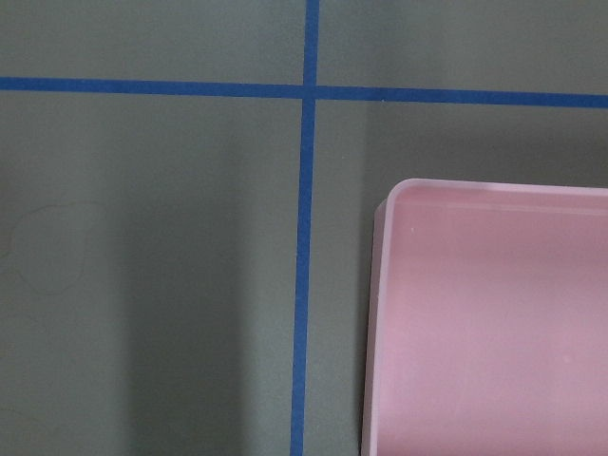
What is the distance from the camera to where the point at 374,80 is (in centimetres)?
33.0

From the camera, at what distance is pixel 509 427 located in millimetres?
335

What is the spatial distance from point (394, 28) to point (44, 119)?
274 millimetres

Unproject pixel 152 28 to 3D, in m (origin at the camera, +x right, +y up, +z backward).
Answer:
(-0.115, 0.149, -0.330)

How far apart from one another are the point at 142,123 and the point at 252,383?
0.708 ft

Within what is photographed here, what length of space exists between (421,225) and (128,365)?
249 millimetres

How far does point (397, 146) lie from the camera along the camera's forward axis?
0.332 meters

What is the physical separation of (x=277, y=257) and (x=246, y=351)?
76mm

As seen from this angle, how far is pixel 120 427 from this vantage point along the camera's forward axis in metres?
0.343

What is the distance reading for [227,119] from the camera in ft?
1.092

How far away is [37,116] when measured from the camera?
1.096 feet

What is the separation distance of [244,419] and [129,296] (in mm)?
130

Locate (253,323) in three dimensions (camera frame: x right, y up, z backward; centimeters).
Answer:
(-4.0, -7.5, -33.9)

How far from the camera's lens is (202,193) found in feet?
1.100

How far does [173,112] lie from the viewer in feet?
1.093

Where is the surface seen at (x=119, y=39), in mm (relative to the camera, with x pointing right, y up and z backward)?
(-140, 141, -331)

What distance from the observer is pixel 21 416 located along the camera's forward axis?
1.129ft

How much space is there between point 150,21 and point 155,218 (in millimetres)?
149
